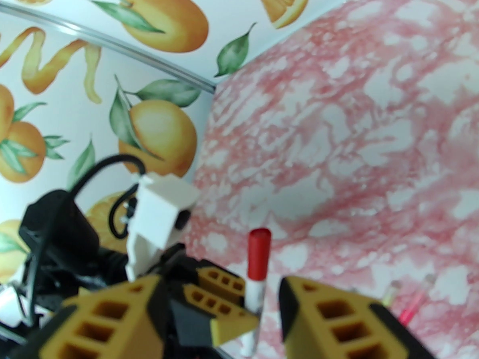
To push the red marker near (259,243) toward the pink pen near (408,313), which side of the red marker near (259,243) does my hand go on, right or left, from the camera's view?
left
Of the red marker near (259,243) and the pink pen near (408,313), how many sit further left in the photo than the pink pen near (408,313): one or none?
one
